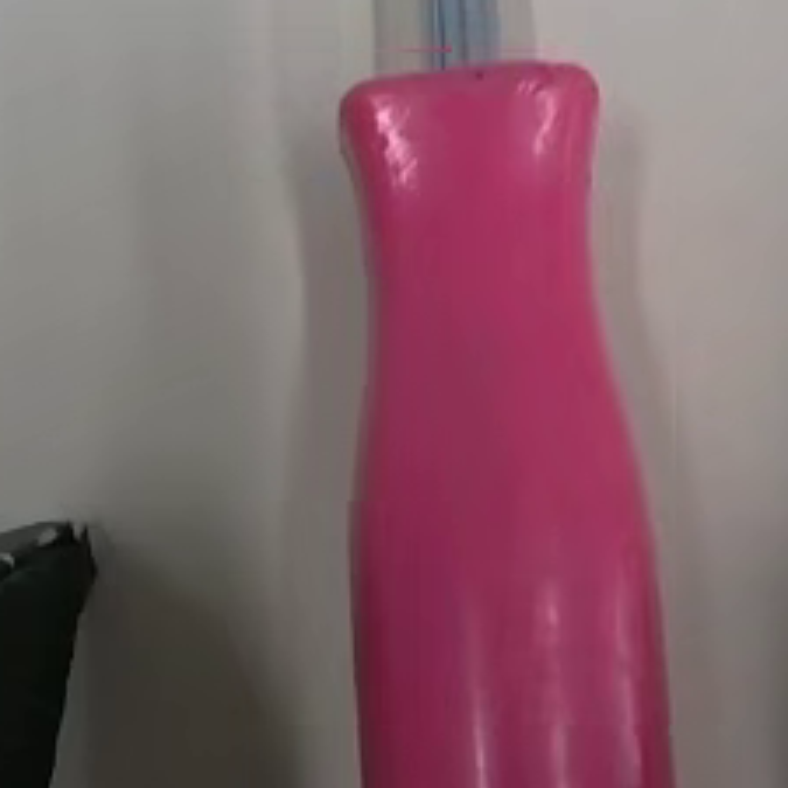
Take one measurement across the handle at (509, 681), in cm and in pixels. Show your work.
Actual size ≈ 1.8 cm
Opposite edges: (360, 693), (660, 669)
Apparent size = √((660 − 360)² + (693 − 669)²) = 301 px
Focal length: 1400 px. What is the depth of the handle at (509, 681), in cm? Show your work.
Depth = focal length × actual size / apparent size = 1400 × 1.8 / 301 = 8.4 cm
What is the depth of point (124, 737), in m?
0.099
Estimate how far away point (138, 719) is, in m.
0.099
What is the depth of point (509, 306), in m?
0.087
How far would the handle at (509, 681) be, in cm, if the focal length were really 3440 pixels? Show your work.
Depth = focal length × actual size / apparent size = 3440 × 1.8 / 301 = 20.6 cm
